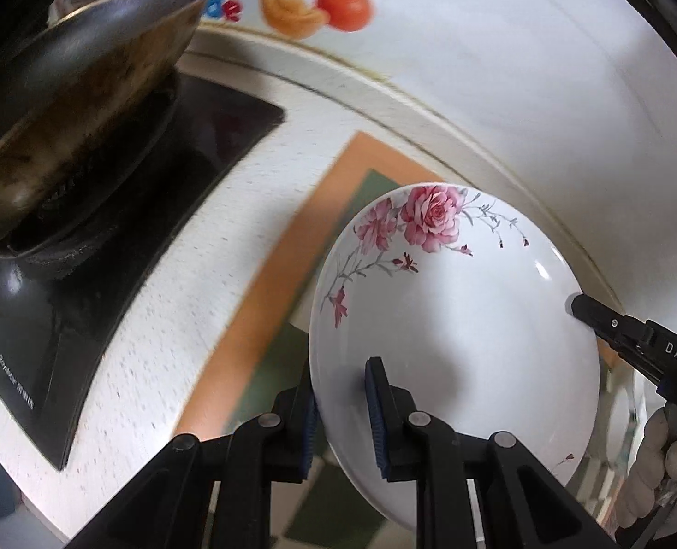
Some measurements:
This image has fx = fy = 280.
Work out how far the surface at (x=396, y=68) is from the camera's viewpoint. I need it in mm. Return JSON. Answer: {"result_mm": 265}
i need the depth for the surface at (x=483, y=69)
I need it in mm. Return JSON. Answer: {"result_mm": 216}
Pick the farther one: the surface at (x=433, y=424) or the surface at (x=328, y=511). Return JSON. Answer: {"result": "surface at (x=328, y=511)"}
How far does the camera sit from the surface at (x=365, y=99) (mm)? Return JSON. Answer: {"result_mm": 307}
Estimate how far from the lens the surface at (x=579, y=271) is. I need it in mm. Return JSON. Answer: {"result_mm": 349}
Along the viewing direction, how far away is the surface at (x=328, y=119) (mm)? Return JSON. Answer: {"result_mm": 305}
